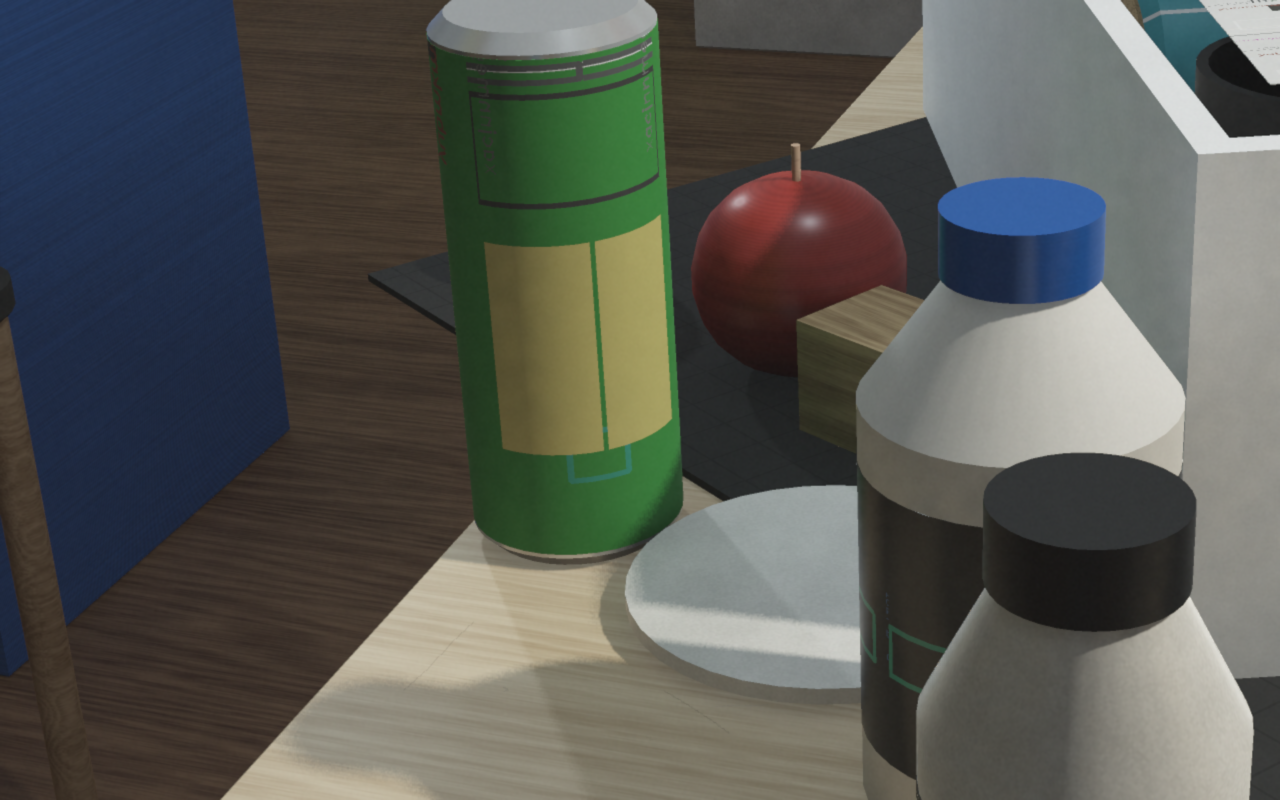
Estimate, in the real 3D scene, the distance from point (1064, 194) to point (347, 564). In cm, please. approx 166.7 cm
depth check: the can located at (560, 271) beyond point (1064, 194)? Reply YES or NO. YES.
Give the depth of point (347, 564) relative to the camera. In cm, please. Depth: 204.5 cm.
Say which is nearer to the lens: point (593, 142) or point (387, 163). Pretty sure it's point (593, 142).
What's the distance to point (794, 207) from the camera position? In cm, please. Depth: 62.5 cm.
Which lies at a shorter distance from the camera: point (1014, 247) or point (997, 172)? It's point (1014, 247).
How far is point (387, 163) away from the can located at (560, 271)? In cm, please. My estimate is 253.0 cm.
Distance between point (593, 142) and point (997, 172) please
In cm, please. Estimated: 21.3 cm.
